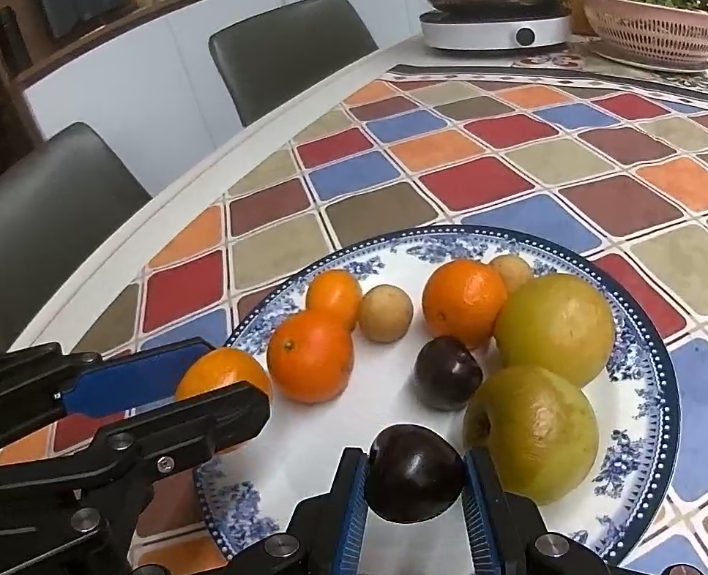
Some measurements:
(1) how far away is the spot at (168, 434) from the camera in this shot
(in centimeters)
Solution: 10.9 cm
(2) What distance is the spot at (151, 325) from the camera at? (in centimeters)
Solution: 29.5 cm
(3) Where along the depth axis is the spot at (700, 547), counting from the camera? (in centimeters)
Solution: 10.7 cm
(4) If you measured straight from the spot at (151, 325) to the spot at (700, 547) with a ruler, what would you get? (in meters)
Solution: 0.334 m
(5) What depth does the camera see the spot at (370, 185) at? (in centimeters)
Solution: 35.4 cm
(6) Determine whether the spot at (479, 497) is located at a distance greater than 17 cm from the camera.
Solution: no
